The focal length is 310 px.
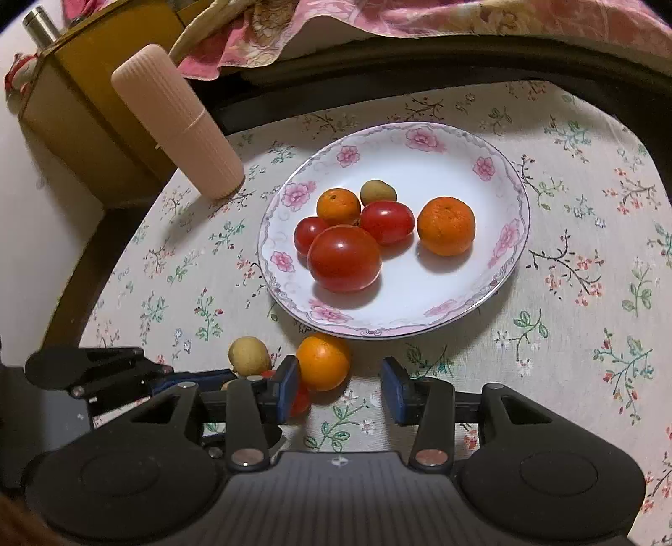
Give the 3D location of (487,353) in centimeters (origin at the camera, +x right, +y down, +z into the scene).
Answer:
(8.2, 3.4, 15.7)

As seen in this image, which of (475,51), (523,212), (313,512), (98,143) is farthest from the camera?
(98,143)

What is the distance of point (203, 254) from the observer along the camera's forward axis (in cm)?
28.1

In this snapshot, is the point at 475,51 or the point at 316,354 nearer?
the point at 316,354

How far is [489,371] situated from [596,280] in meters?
0.09

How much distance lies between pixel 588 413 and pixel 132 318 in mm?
385

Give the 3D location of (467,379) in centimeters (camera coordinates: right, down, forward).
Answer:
(7.0, 4.8, 15.5)

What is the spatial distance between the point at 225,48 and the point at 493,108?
0.28 meters

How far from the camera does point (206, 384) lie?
177mm

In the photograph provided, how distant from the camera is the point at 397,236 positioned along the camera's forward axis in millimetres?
190

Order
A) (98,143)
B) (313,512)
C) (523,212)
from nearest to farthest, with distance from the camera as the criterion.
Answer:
(313,512), (523,212), (98,143)

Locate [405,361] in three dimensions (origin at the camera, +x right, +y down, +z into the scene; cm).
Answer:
(3.8, 4.1, 17.4)

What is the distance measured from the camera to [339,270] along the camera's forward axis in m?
0.17

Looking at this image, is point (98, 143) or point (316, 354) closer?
point (316, 354)

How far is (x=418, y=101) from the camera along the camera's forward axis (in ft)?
0.85

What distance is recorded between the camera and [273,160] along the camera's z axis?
1.047 ft

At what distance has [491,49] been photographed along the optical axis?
0.20 m

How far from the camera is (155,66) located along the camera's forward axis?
0.586ft

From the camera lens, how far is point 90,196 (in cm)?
78.0

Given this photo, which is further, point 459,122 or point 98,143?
point 98,143

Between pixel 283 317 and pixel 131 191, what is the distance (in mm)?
773

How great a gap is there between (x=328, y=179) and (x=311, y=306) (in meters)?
0.12

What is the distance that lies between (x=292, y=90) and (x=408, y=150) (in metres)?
0.16
